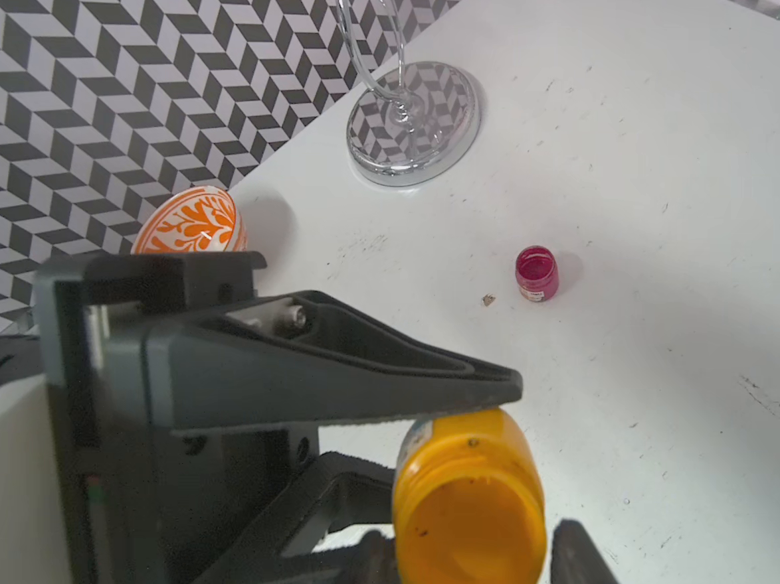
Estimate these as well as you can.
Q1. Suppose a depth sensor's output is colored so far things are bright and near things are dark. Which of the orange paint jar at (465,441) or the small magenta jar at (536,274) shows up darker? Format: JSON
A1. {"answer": "the orange paint jar"}

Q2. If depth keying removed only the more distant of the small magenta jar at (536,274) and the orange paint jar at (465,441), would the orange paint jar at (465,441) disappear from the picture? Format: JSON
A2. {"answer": "no"}

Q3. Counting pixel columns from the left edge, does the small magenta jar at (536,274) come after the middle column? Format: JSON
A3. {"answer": "yes"}

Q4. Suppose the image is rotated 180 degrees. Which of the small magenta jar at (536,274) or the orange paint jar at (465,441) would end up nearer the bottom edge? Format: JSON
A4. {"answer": "the small magenta jar"}

